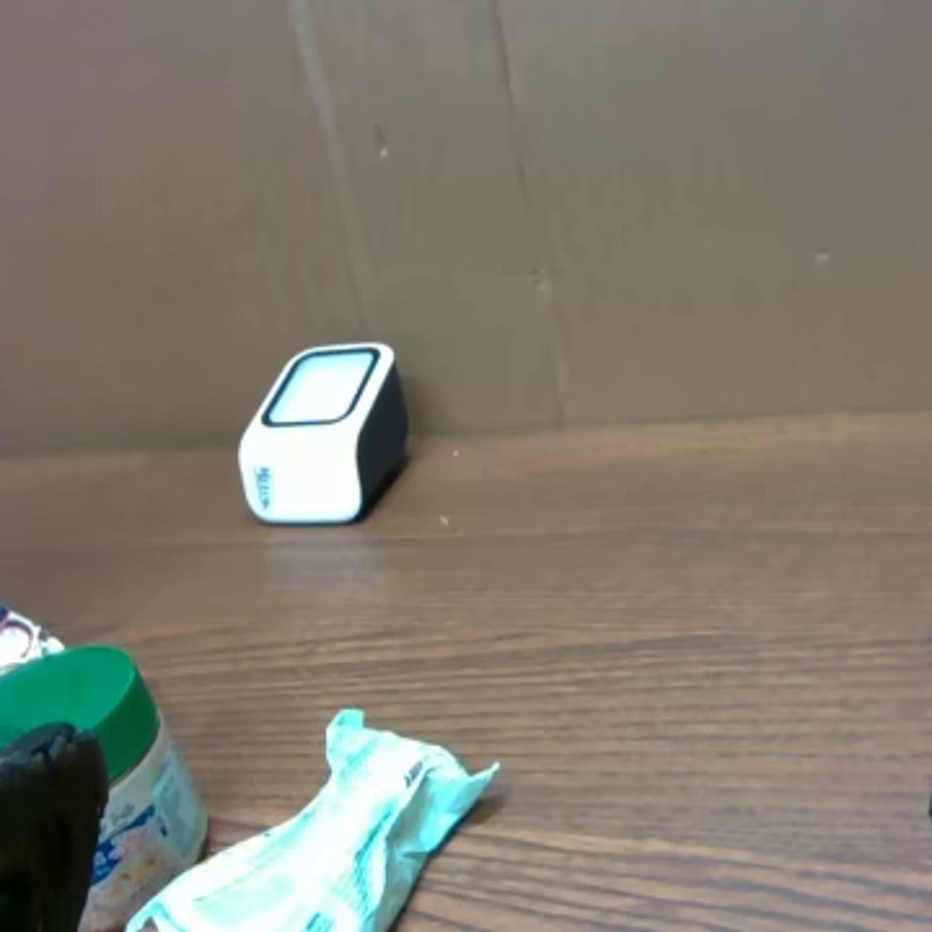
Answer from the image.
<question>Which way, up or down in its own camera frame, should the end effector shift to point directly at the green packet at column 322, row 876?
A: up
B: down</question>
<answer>B</answer>
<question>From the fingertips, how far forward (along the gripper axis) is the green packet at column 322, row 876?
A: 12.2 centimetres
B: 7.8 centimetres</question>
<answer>A</answer>
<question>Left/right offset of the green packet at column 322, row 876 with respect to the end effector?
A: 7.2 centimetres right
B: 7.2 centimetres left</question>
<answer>B</answer>
